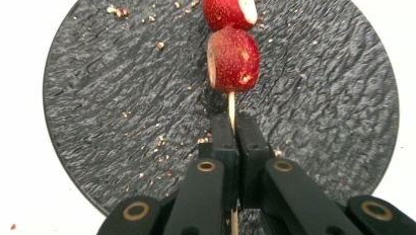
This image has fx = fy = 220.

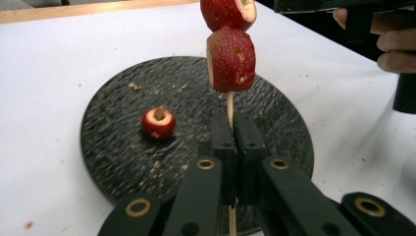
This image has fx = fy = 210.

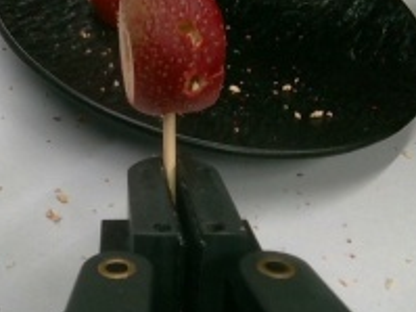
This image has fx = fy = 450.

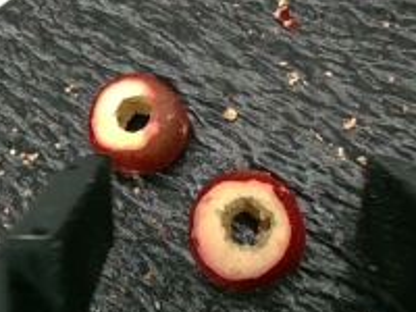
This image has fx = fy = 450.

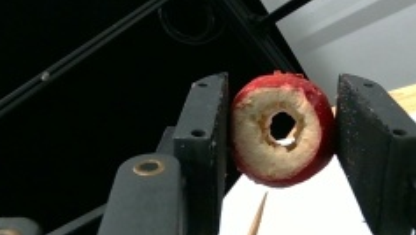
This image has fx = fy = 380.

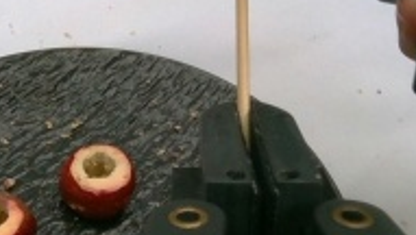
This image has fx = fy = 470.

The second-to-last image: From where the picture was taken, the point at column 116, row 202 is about 6.5 cm away.
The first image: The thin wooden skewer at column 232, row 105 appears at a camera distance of 9.9 cm.
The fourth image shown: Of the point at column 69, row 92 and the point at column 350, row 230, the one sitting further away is the point at column 69, row 92.
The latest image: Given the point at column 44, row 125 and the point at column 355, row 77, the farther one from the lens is the point at column 355, row 77.
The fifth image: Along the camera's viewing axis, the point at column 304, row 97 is 10.3 cm out.
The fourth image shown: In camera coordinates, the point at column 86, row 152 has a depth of 14.5 cm.
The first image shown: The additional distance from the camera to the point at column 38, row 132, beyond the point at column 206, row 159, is 5.6 cm.
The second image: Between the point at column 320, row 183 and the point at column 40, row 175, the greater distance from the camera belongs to the point at column 320, row 183.
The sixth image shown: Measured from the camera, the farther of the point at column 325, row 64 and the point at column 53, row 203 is the point at column 325, row 64.
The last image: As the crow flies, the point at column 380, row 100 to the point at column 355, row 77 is 2.5 cm.
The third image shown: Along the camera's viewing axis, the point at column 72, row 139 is 16.8 cm out.
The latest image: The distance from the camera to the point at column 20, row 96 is 22.3 cm.
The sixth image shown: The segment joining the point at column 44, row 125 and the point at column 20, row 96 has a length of 1.9 cm.
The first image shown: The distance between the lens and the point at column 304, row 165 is 12.1 cm.
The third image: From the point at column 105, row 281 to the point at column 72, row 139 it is 11.2 cm.
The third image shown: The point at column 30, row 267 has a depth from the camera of 13.0 cm.
